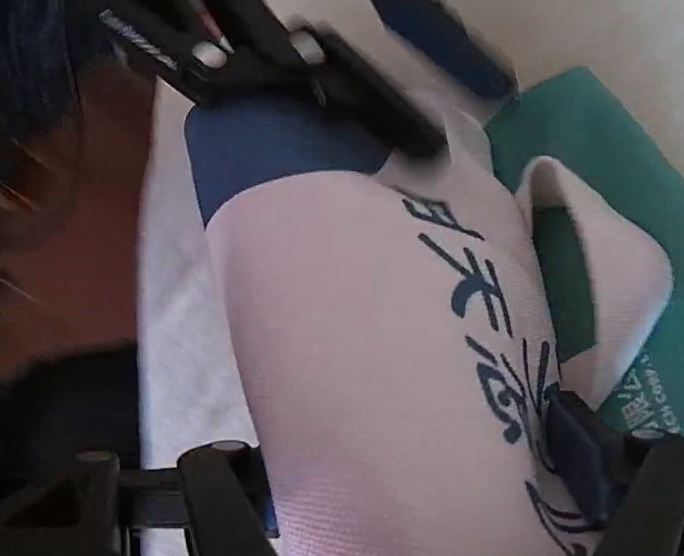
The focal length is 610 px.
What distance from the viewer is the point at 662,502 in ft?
0.23

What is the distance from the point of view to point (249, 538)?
7.2cm

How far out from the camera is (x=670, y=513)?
2.64 inches

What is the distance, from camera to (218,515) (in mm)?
77

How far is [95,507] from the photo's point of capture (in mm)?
78
